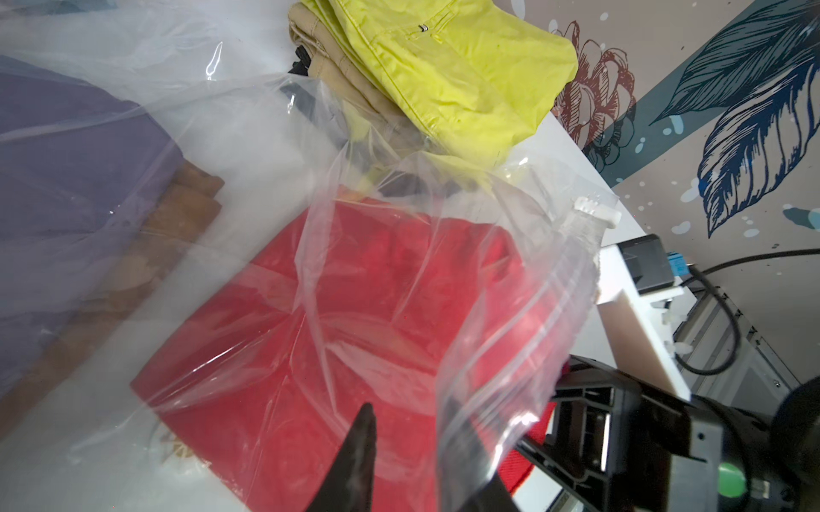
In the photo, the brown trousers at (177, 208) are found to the left of the gripper.
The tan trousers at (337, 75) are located 33.8 cm from the end effector's fingertips.
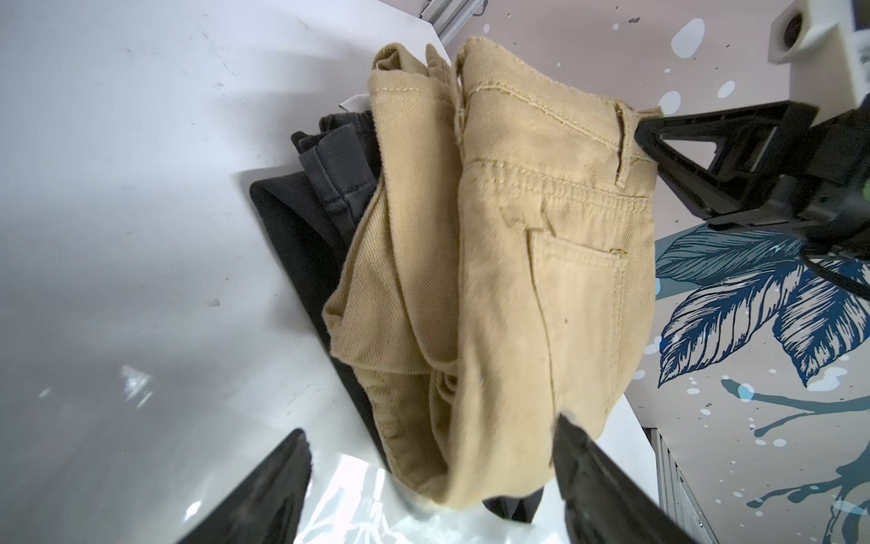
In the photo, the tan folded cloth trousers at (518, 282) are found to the right of the gripper.
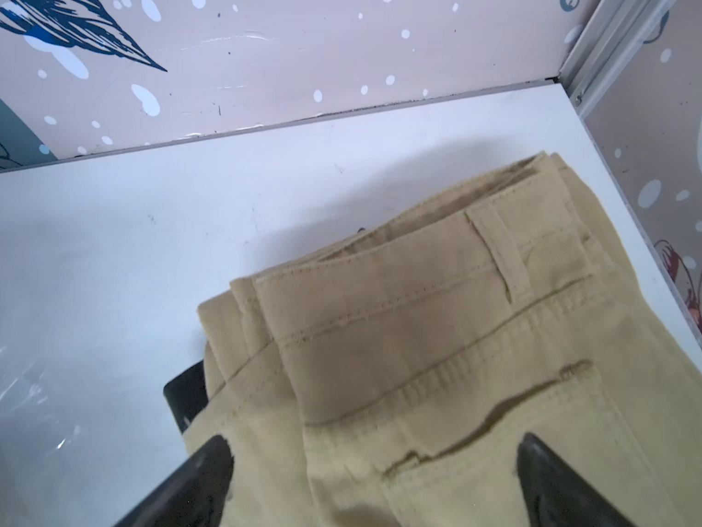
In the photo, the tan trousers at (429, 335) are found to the right of the gripper.
